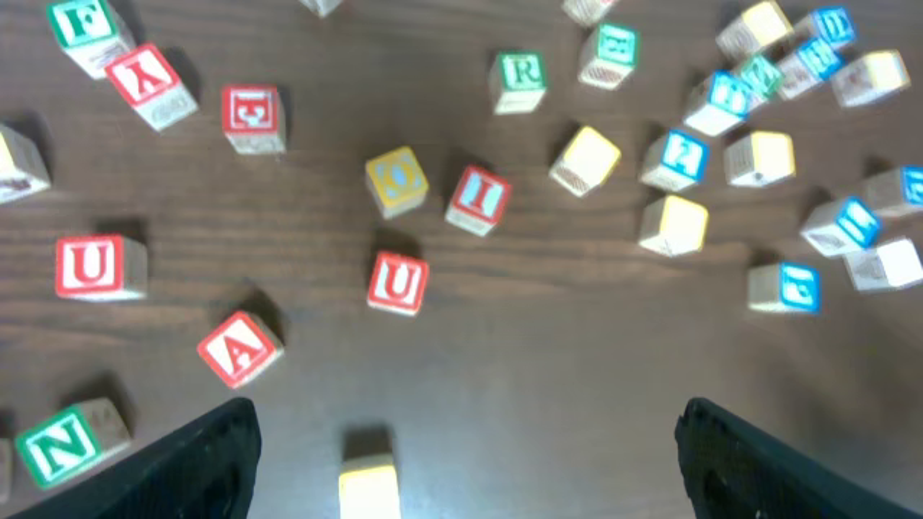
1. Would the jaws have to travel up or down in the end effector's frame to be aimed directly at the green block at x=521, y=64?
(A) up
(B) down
A
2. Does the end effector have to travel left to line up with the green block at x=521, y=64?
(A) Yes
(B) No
B
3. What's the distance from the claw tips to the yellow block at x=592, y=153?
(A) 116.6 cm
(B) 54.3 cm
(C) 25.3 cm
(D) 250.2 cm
C
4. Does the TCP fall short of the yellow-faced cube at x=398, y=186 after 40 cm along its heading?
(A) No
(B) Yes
A
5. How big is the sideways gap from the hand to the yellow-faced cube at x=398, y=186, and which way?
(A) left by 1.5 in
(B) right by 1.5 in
A
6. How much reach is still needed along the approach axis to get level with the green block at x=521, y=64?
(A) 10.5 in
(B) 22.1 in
A
